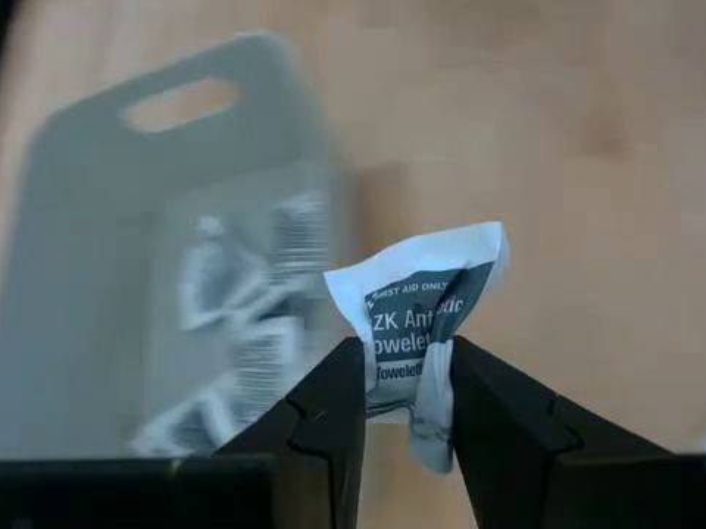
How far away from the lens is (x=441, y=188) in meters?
0.22

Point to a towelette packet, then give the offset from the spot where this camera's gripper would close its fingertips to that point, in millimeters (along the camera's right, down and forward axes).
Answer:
[418, 315], offset (4, -9, -5)

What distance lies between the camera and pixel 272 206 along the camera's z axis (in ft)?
0.82

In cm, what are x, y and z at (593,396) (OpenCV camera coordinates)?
(8.8, 4.8, 17.3)

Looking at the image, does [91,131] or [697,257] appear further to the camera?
[91,131]

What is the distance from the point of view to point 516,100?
22.1cm

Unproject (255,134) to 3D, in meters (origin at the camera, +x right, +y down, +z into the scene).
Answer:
(-0.048, -0.064, 0.234)

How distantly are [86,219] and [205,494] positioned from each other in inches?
9.42

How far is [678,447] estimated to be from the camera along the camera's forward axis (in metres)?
0.16

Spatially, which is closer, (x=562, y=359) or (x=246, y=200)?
(x=562, y=359)

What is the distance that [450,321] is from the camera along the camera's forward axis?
103 mm

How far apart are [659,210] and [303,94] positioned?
0.476ft

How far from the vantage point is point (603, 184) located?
0.19m

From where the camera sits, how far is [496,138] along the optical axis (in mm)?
219

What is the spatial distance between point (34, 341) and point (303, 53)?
206 mm

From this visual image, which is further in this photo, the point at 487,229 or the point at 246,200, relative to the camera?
the point at 246,200

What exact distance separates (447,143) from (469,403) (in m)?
0.17

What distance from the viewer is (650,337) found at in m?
0.17
